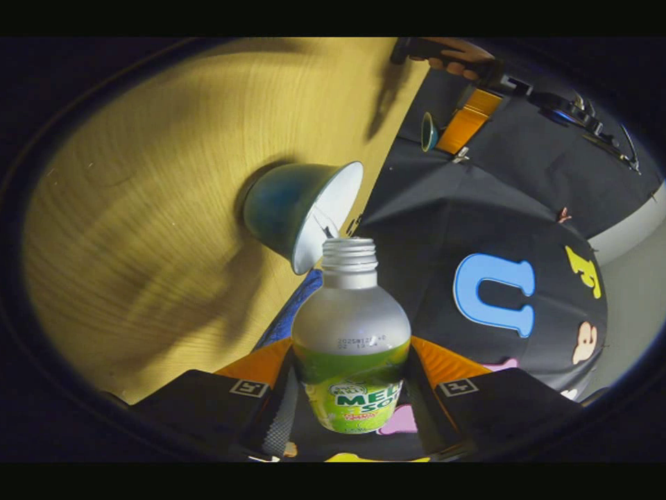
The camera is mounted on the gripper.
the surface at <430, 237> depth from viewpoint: 54.6 centimeters
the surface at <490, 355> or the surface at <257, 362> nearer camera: the surface at <257, 362>
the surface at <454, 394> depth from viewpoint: 6.0 centimeters
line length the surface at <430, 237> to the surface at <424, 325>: 27.2 centimeters
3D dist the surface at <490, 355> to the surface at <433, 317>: 22.1 centimeters
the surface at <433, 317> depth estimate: 51.9 centimeters
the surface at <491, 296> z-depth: 47.4 centimeters
